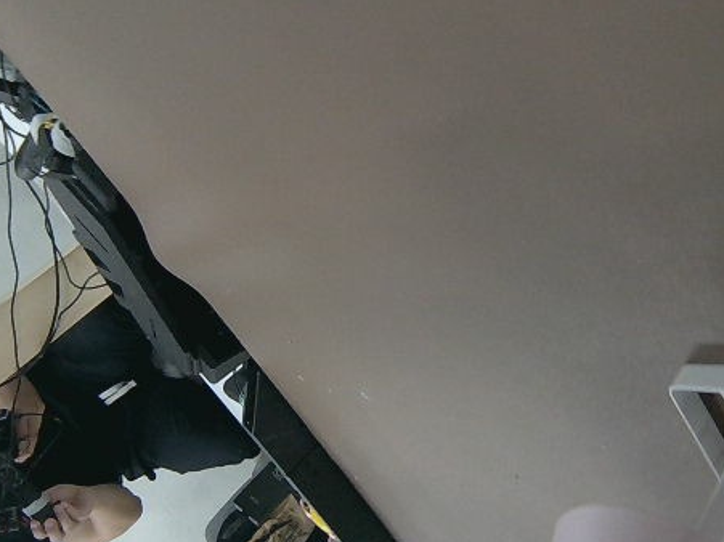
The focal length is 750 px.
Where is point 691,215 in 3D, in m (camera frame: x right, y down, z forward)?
(0.120, -0.020, 0.268)

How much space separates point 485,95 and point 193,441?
1.466m

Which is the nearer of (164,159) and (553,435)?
(553,435)

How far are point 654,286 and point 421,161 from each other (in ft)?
0.396

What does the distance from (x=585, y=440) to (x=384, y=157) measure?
0.655 ft

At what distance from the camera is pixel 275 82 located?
0.394 metres

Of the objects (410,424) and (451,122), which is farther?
(410,424)

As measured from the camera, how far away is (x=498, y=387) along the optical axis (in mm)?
451

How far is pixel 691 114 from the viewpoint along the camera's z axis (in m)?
0.241

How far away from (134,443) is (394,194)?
4.837 feet

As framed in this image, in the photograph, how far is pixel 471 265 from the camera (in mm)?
385

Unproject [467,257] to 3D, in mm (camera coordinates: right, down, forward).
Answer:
(54, -7, 380)

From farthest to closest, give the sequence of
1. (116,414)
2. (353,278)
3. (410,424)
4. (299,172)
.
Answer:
(116,414), (410,424), (353,278), (299,172)

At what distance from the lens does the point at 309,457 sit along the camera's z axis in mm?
797

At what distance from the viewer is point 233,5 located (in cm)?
37.4

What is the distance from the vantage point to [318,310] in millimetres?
560

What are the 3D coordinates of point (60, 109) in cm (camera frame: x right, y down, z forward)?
(-25.3, -13.5, 64.4)

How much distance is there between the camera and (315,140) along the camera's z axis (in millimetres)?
405

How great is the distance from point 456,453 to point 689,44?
39.9 cm

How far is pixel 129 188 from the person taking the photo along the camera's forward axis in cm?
66.1

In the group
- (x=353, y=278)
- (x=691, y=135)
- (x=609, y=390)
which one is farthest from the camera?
(x=353, y=278)

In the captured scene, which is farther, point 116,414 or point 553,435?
point 116,414

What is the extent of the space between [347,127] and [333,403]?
1.187 feet
